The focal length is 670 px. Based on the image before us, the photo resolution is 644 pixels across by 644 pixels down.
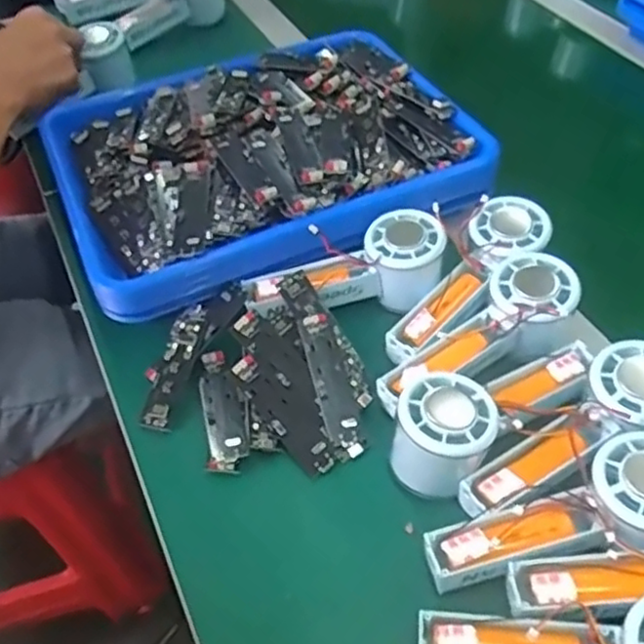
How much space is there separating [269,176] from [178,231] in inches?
3.26

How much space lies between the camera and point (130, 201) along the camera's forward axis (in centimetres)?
51.7

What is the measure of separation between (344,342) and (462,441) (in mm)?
126

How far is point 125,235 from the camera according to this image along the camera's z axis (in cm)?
50.4

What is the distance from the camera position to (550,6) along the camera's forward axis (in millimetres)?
861

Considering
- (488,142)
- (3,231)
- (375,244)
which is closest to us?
(375,244)

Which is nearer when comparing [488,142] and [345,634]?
[345,634]

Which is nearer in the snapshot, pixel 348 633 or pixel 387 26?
pixel 348 633

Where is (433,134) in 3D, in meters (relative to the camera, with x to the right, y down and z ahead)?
(0.094, -0.158, 0.563)

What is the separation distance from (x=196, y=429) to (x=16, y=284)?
0.562 metres

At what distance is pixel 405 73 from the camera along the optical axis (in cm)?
62.1

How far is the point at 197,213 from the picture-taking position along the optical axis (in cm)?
49.5

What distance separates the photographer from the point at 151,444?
1.452ft

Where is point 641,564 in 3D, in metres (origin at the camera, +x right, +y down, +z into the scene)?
(0.168, 0.127, 0.351)

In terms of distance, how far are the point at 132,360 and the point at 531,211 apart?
1.013 feet

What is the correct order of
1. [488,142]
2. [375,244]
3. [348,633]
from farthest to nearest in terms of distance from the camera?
[488,142] > [375,244] > [348,633]

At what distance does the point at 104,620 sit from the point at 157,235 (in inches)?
29.67

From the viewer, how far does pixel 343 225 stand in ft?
1.645

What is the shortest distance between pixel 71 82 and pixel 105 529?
2.069ft

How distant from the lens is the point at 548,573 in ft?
1.159

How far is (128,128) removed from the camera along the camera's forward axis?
582mm

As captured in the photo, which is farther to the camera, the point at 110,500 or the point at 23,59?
the point at 110,500

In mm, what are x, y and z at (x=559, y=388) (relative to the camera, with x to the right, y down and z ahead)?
(152, 43, 429)
